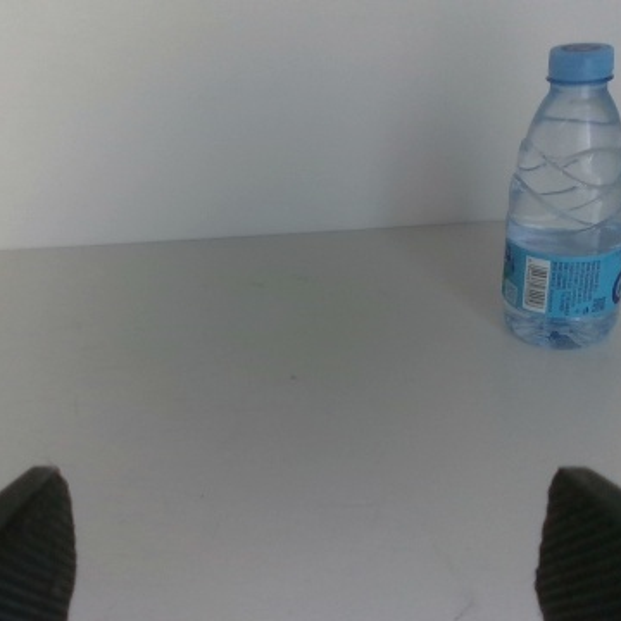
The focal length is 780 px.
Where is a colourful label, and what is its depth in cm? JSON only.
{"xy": [558, 285], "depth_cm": 42.0}
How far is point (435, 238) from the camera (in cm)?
61.9
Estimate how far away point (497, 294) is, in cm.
52.7
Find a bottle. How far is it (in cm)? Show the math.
Position in the image: (570, 181)
Edge pixels: (555, 348), (586, 44)
Span in pixels = sqrt((586 - 555)^2 + (348 - 44)^2) = 306 px
Real span ≈ 16.5 cm
Depth = focal length * real span / span in pixels = 780 * 16.5 / 306 = 42.1 cm
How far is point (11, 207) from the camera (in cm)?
64.5
